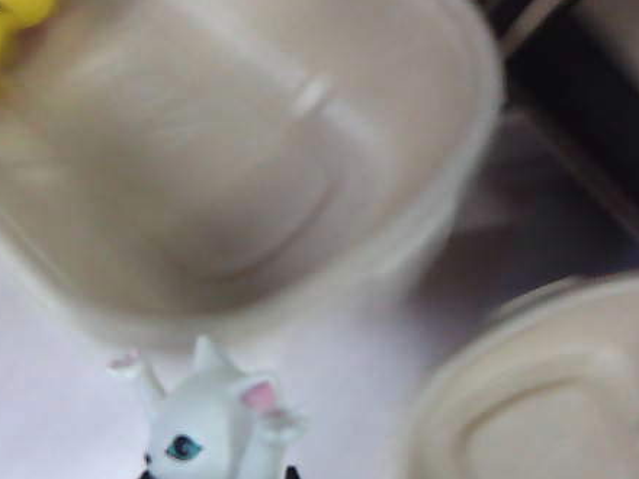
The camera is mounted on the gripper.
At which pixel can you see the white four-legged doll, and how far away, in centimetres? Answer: x=205, y=436, 9.1 cm
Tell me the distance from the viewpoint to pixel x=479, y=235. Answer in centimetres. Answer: 21.6 cm
